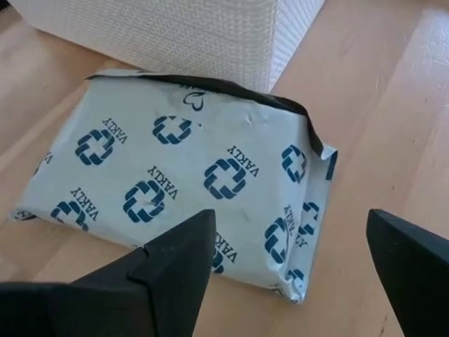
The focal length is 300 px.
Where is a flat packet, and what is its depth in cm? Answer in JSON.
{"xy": [180, 198], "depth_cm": 17.4}
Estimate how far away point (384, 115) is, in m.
0.256
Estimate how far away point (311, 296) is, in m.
0.187
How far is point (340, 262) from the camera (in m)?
0.197
